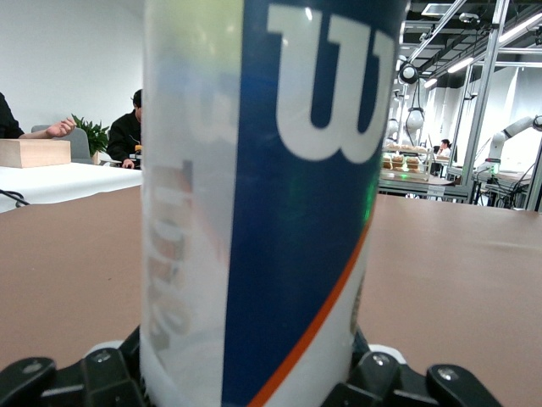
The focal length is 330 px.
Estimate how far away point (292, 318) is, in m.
0.080
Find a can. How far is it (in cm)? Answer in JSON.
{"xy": [268, 93], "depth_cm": 6.8}
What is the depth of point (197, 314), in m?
0.081
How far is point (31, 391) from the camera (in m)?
0.092
